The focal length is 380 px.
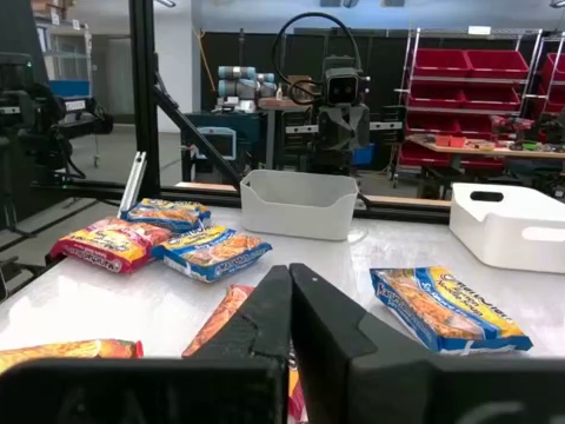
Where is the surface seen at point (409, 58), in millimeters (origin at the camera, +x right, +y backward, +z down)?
(1304, -4083, -1600)

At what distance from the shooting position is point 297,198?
733 mm

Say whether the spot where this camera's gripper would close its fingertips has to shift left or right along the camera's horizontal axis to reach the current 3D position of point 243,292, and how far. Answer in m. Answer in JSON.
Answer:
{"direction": "left", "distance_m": 0.041}

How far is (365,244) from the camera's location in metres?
0.626

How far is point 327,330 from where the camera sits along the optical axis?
6.8 centimetres

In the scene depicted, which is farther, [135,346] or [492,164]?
[492,164]

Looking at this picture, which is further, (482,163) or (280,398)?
(482,163)

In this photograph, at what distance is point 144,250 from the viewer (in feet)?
1.579

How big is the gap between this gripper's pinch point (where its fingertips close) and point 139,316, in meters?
0.328

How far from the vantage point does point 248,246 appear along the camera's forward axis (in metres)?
0.503

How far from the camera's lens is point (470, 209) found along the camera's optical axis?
62.7 cm

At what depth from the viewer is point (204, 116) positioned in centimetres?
274.8

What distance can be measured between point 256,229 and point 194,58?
404.7 centimetres

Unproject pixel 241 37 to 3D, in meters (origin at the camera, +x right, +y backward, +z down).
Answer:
(-0.445, -4.059, -1.877)

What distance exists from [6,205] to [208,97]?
2.301 m

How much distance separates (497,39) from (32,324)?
4.856 m

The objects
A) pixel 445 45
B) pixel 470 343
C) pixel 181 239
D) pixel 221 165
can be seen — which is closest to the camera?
pixel 470 343

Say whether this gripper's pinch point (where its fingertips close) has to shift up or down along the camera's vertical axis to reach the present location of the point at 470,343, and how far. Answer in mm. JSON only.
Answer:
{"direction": "down", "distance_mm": 101}

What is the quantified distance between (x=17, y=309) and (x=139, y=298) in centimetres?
12.5

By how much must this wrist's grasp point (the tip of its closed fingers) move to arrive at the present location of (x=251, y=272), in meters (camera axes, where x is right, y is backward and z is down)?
(-0.043, -0.392, 0.061)

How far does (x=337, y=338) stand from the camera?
65 mm

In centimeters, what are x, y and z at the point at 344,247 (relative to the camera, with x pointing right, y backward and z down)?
(9.5, -60.9, 5.7)

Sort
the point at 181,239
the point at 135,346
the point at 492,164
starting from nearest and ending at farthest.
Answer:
1. the point at 135,346
2. the point at 181,239
3. the point at 492,164

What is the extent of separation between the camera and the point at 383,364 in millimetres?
56

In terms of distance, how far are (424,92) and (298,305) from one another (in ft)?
14.143

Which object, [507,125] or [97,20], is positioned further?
[97,20]

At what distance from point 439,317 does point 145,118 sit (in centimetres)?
60.9
